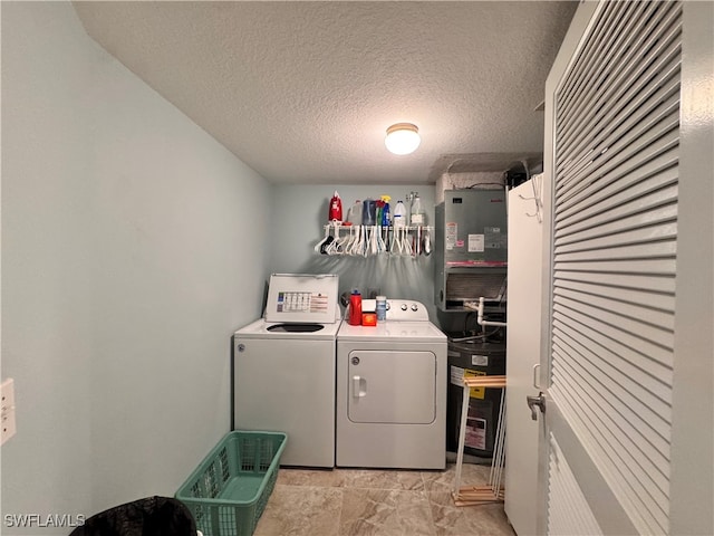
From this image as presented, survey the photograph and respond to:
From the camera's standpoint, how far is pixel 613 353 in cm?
62

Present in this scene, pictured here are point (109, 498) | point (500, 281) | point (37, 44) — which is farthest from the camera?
point (500, 281)

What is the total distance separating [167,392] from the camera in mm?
1381

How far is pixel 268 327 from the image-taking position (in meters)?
2.28

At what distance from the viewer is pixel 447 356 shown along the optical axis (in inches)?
87.7

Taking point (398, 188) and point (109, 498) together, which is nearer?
point (109, 498)

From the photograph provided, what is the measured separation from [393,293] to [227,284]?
1.52 metres

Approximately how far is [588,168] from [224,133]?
5.80 feet

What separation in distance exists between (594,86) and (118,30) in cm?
141

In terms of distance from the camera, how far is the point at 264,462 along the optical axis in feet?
6.58

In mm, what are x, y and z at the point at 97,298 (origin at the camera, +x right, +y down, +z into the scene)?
(-903, 107, 1009)

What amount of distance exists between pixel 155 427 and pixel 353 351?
1166 millimetres

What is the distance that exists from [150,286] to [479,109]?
174 cm

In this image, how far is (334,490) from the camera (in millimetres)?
1877

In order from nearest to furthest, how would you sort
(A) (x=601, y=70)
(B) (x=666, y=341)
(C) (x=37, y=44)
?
(B) (x=666, y=341), (A) (x=601, y=70), (C) (x=37, y=44)

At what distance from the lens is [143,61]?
3.58ft

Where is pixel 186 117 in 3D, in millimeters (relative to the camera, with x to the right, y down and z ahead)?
(-881, -777, 1501)

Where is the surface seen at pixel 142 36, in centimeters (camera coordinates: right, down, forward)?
(-72, -77, 97)

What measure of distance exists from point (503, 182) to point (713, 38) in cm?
225

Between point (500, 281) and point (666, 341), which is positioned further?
point (500, 281)

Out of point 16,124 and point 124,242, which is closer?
point 16,124

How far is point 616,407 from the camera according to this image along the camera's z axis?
607 mm

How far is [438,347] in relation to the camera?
2.05m
